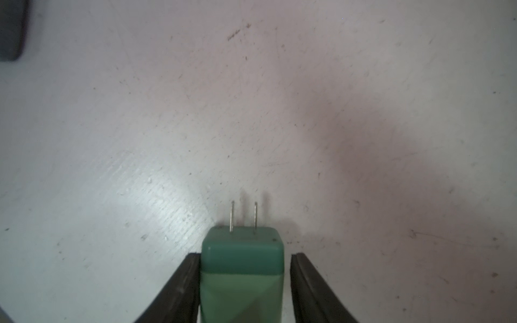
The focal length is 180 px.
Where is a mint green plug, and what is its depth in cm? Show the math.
Position in the image: (241, 279)
Edges: (200, 271), (284, 271)
Size in pixels = 284 - 200 = 84 px
True size ≈ 3.7 cm
Distance = focal length × true size / size in pixels = 180 × 3.7 / 84 = 7.9 cm
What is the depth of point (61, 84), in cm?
11.2
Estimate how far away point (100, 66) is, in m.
0.113
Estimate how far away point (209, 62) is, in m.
0.115
